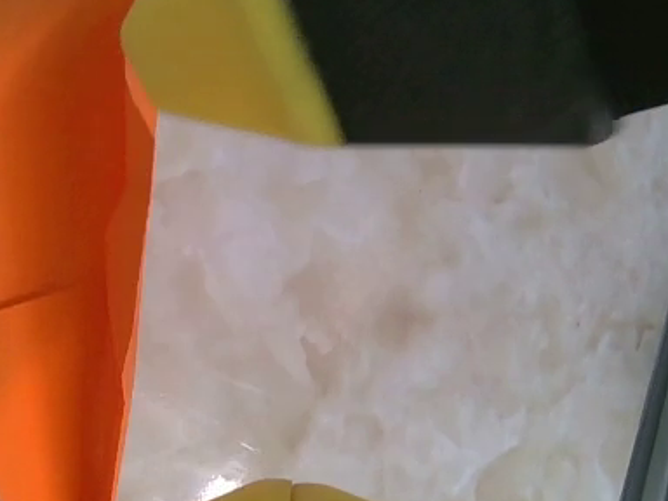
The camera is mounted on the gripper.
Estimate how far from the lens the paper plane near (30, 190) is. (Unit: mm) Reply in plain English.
The depth is 162mm.

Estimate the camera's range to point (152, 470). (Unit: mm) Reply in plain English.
I'd estimate 170mm.

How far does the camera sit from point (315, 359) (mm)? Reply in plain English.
Looks like 215mm.

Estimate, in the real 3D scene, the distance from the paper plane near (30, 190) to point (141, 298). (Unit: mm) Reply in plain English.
I get 39mm.

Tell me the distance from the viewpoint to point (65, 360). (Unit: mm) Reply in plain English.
159mm or so.

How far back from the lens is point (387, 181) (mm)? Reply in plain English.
256mm.

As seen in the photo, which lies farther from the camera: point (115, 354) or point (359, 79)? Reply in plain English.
Looks like point (115, 354).

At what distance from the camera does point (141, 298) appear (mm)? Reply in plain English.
Somewhere near 178mm.

